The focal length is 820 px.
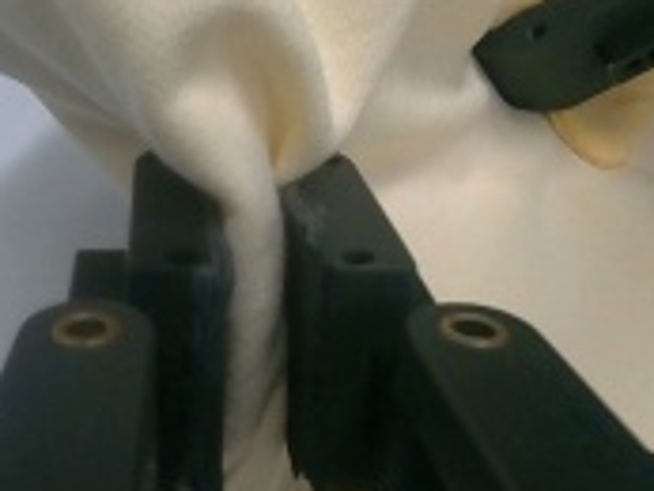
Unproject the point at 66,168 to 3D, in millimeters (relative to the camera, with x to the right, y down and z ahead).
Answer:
(-62, -19, 188)

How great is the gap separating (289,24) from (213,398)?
4.4cm

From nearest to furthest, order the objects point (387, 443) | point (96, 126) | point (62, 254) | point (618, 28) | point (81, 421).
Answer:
point (81, 421) → point (387, 443) → point (96, 126) → point (618, 28) → point (62, 254)

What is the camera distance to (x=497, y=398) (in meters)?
0.071

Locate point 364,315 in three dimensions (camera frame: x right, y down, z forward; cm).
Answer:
(0.4, 0.7, 8.7)

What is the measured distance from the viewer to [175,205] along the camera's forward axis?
9.7 cm

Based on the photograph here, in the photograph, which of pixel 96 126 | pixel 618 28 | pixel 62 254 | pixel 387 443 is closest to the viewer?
pixel 387 443

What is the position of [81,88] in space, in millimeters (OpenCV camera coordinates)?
(-32, -21, 105)

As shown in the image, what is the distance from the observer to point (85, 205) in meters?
0.185

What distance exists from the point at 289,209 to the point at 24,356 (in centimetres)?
4.0

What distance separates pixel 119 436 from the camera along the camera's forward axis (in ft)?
0.204

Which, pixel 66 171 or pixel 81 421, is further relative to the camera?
pixel 66 171

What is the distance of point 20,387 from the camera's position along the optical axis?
0.219 feet

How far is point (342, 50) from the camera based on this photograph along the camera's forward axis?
108 mm

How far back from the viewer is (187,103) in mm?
93

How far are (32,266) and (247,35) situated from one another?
0.101 metres

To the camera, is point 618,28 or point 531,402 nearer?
point 531,402

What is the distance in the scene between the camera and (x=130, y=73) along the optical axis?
0.300 feet

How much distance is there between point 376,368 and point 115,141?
2.10 inches

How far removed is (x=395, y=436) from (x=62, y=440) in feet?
0.119

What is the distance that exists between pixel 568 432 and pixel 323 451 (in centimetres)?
3.2

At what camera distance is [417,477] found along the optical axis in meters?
0.080
